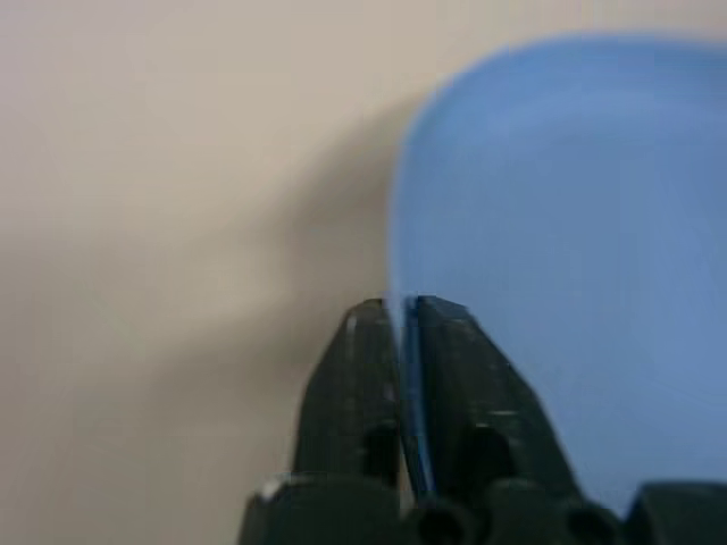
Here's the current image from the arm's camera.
(1) What is the true 3D distance from pixel (470, 388) to pixel (291, 290)? Tell me briefly.
Solution: That's roughly 0.059 m.
(2) Check which of pixel (470, 388) and pixel (291, 290) is farther from the camera. Tell me briefly.
Solution: Pixel (291, 290).
(3) Looking at this photo, what's the depth of pixel (250, 263)? Tell me briefly.
Solution: Around 0.117 m.
(4) how far away is pixel (417, 404) from pixel (250, 263)
Tell me briefly.
Solution: My estimate is 0.059 m.
(5) between pixel (248, 279) and pixel (386, 413) which is further from camera
Tell me briefly.
Solution: Pixel (248, 279) is farther.
(6) Could you work out the distance between pixel (248, 279) and pixel (441, 442)? Tell me briefly.
Solution: Just about 0.066 m.
